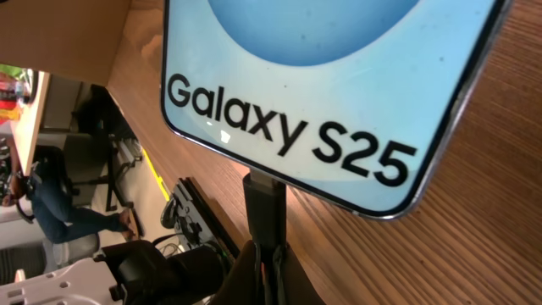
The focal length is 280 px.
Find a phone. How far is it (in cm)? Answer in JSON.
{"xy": [317, 87], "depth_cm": 5.6}
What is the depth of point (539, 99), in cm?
19.2
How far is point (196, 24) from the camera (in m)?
0.068
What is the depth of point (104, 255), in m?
0.275
